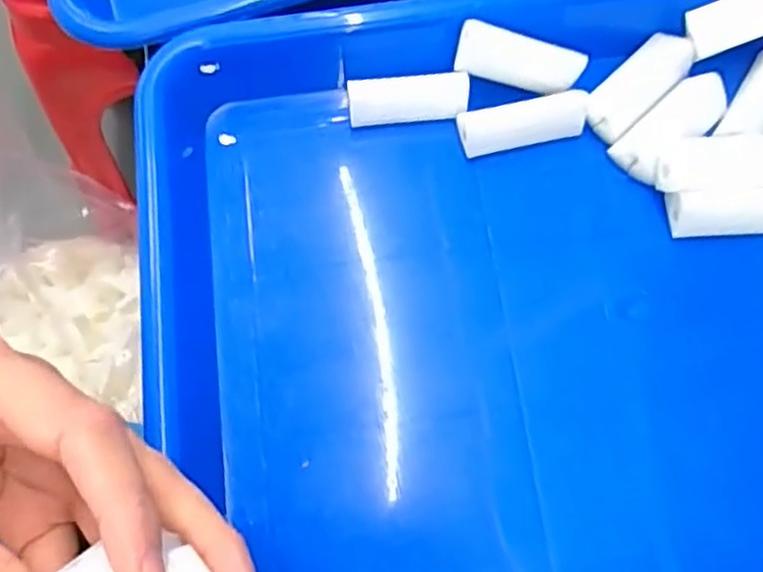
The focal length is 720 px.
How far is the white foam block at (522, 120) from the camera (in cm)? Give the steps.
Opposite edges: (459, 137), (586, 110)
Physical size ≈ 4.9 cm
Apparent size = √((586 − 459)² + (137 − 110)²) = 130 px
Depth = focal length × physical size ÷ apparent size = 720 × 4.9 ÷ 130 = 27.1 cm
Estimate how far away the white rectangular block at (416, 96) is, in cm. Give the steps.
Opposite edges: (348, 104), (469, 93)
Physical size ≈ 4.7 cm
Apparent size = √((469 − 348)² + (104 − 93)²) = 121 px
Depth = focal length × physical size ÷ apparent size = 720 × 4.7 ÷ 121 = 28.0 cm
